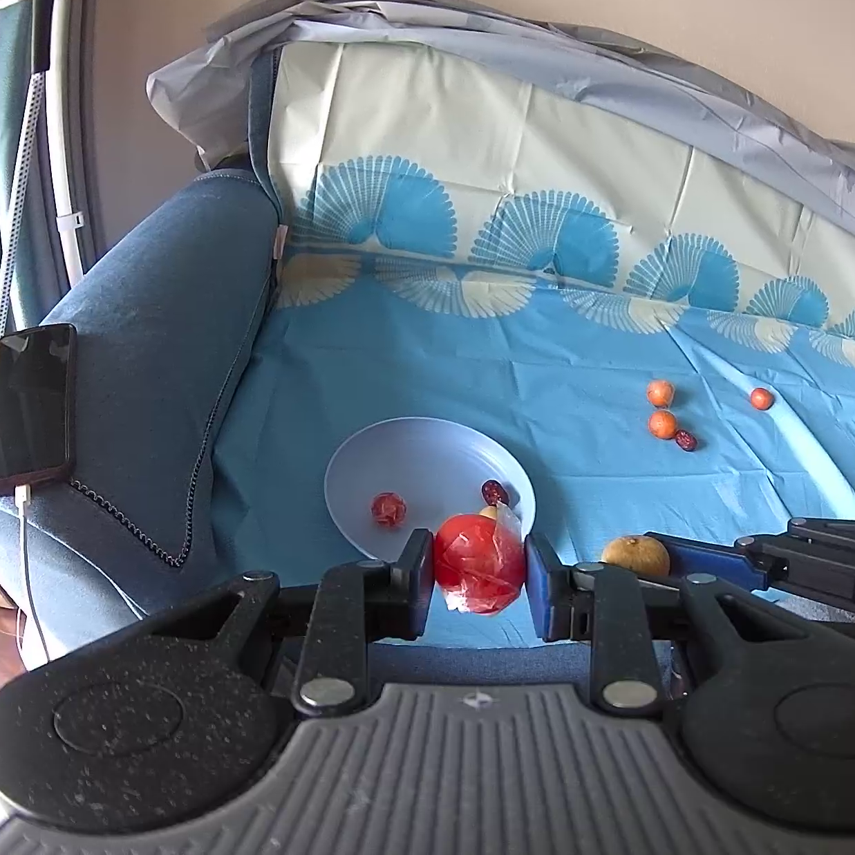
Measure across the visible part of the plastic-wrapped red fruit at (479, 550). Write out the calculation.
True span ≈ 2.8 cm
Opposite edges: (479, 515), (479, 613)
Span in the image = 613 − 515 = 98 px
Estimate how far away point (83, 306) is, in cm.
34.4
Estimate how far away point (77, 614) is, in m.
0.266
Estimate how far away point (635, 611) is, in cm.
8.3
